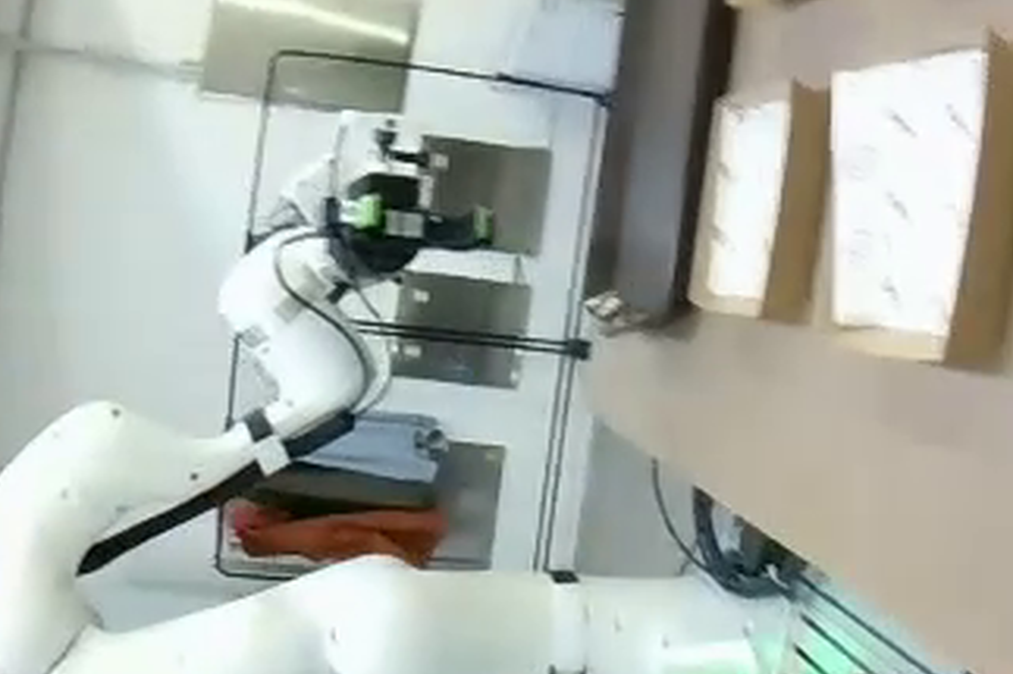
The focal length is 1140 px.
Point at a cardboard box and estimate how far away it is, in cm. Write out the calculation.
Position in the image: (773, 133)
Opposite edges: (748, 315), (776, 88)
Apparent size = √((776 - 748)² + (315 - 88)²) = 229 px
Actual size ≈ 14.1 cm
Depth = focal length · actual size / apparent size = 1140 · 14.1 / 229 = 70.2 cm
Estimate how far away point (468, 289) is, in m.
4.553
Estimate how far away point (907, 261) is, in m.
0.506
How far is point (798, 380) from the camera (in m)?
0.656
